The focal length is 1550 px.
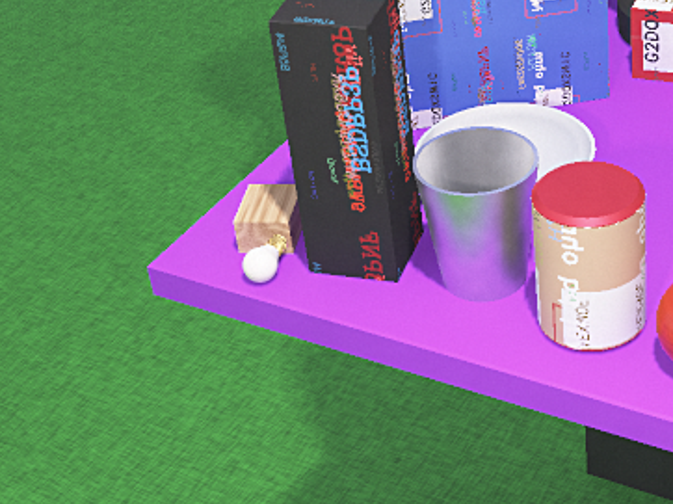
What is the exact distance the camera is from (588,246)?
0.97 m

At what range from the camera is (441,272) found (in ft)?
3.61

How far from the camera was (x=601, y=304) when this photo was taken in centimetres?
100.2

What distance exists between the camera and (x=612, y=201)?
3.209 ft

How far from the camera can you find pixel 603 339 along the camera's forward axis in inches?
40.13

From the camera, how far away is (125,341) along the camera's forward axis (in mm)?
2570

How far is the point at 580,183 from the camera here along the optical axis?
999 mm
